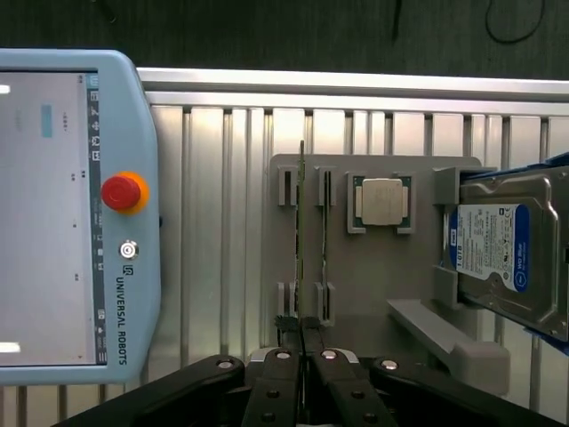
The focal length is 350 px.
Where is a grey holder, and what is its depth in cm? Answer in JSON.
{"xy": [364, 285], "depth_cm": 34.1}
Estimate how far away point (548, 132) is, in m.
0.352
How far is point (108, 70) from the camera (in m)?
0.298
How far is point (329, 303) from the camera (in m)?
0.321
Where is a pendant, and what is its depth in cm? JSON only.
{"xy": [71, 213], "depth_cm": 30.8}
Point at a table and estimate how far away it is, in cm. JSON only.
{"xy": [213, 222], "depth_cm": 34.5}
